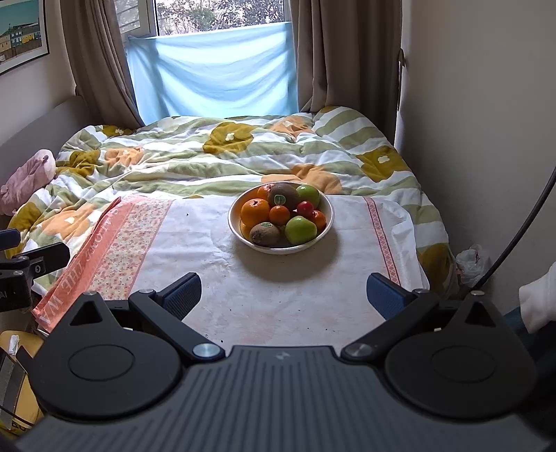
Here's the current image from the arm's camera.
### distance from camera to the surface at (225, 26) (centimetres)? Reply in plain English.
The distance between the lens and the surface at (225, 26) is 130.2 cm.

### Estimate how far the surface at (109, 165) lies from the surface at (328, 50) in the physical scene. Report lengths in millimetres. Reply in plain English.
The actual distance between the surface at (328, 50) and the surface at (109, 165) is close to 1247 mm.

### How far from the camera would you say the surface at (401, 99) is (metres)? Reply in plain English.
From the lens, the surface at (401, 99) is about 1.304 m away.

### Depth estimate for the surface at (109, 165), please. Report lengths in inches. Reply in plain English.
Seen from the camera, the surface at (109, 165) lies at a depth of 42.5 in.

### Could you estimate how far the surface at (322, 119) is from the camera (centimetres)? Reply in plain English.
Looking through the camera, the surface at (322, 119) is about 129.0 cm away.

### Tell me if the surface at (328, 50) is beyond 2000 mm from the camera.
nope

